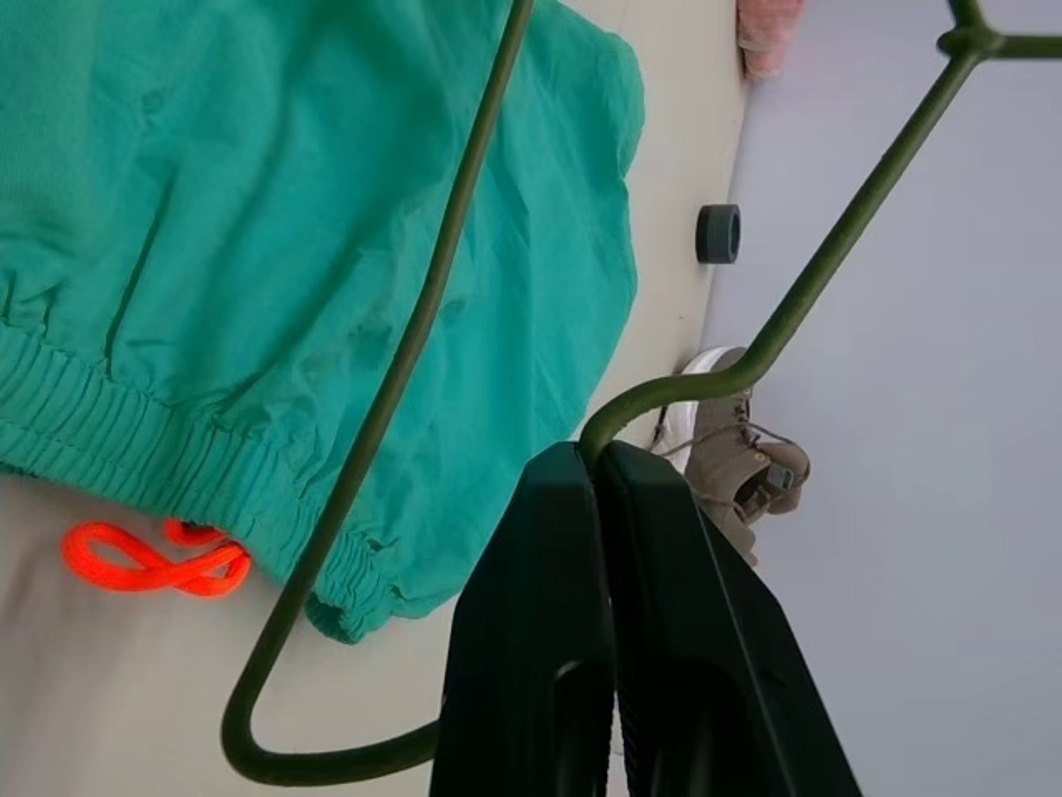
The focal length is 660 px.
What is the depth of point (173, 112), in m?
0.158
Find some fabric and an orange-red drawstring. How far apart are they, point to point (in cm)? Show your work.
Fabric: at (226, 170), depth: about 17.2 cm
Orange-red drawstring: at (193, 576), depth: about 16.2 cm
Offset in the image plane: about 10.5 cm
Depth offset = 17.2 - 16.2 = 1.0 cm
Total distance = sqrt(offset in the image plane^2 + depth offset^2) = sqrt(10.5^2 + 1.0^2) = 10.5 cm
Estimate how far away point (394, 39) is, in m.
0.217
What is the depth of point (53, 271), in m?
0.133
